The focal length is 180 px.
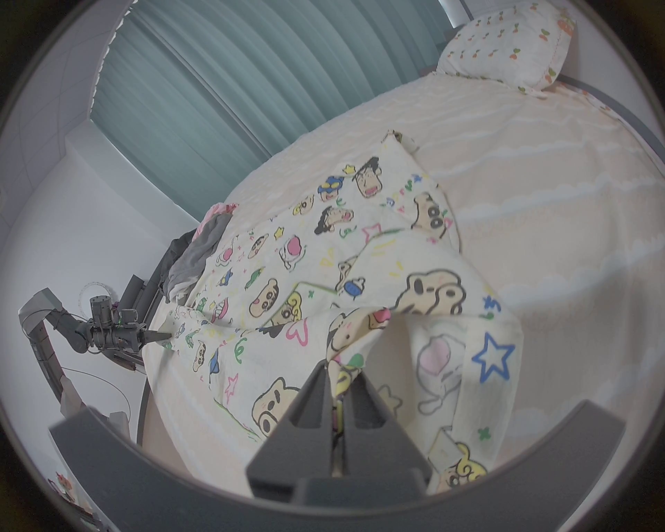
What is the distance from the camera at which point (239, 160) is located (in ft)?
4.706

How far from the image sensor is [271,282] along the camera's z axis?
8.80 inches

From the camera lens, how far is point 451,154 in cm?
17.6

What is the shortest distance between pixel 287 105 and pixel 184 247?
1.210 meters

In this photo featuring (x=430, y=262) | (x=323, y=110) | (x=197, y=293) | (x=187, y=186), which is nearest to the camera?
(x=430, y=262)

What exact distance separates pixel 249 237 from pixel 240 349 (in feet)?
0.866

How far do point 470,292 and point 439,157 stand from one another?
0.193m

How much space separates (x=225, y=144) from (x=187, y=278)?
5.047 feet

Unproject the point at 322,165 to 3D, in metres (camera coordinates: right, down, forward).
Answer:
(-0.022, -0.230, 0.374)

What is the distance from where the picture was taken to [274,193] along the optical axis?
44.8cm

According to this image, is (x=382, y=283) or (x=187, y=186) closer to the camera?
(x=382, y=283)

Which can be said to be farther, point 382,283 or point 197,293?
point 197,293

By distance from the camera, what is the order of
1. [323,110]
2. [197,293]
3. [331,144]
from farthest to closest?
1. [323,110]
2. [331,144]
3. [197,293]

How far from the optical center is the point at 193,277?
444 mm

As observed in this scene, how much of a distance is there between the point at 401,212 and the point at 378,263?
0.061 m

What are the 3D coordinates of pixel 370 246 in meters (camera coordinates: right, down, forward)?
(0.031, -0.017, 0.144)

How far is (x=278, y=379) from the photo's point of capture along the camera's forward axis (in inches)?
3.72

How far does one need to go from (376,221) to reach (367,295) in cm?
7.4

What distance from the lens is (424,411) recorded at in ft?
0.226

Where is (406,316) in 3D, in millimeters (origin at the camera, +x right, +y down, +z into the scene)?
(44, 30, 99)

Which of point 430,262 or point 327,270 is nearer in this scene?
point 430,262

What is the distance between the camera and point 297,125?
1162 millimetres

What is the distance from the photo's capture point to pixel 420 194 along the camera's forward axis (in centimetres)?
14.5
